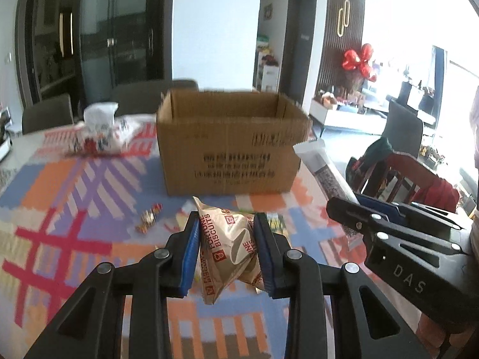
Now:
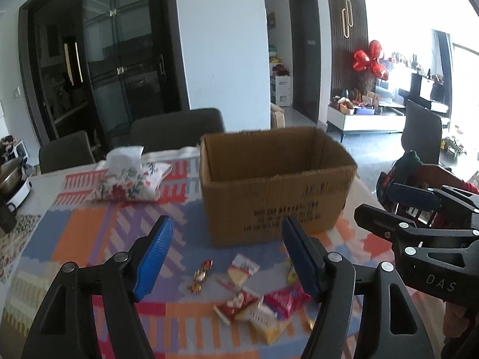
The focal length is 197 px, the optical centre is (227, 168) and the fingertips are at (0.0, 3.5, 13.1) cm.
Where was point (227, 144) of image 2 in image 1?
[191, 98]
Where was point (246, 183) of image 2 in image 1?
[195, 123]
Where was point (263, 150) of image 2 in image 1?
[225, 109]
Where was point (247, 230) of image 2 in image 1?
[197, 176]
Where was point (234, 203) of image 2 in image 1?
[183, 142]
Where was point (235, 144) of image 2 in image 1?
[198, 99]
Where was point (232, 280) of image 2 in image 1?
[179, 225]
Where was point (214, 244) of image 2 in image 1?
[167, 190]
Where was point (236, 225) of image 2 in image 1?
[187, 169]
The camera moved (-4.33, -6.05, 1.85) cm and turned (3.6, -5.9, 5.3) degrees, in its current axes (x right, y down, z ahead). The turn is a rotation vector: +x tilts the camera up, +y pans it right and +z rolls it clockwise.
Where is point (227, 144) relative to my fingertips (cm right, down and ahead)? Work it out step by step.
In image 1: (191, 98)
Lens distortion: too large to triangulate
Estimated depth: about 36.2 cm
Right of the camera = (x - centre x) * depth / focal length = (227 - 227) * 36.2 / 197 = 0.0 cm
Down from the camera = (y - centre y) * depth / focal length = (144 - 168) * 36.2 / 197 = -4.4 cm
From the fingertips = (right, down, depth) - fingertips = (0.0, -4.4, 36.2) - (0.0, 3.5, 13.1) = (0.0, -7.9, 23.1) cm
Would the fingertips close on that exact spot? no
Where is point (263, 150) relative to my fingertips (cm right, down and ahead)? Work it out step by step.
In image 1: (225, 109)
Lens distortion: too large to triangulate
Estimated depth: about 37.5 cm
Right of the camera = (x - centre x) * depth / focal length = (263 - 227) * 37.5 / 197 = 6.9 cm
Down from the camera = (y - centre y) * depth / focal length = (150 - 168) * 37.5 / 197 = -3.4 cm
From the fingertips = (right, down, depth) - fingertips = (6.9, -3.4, 37.5) - (0.0, 3.5, 13.1) = (6.9, -6.9, 24.4) cm
Would the fingertips close on that exact spot? no
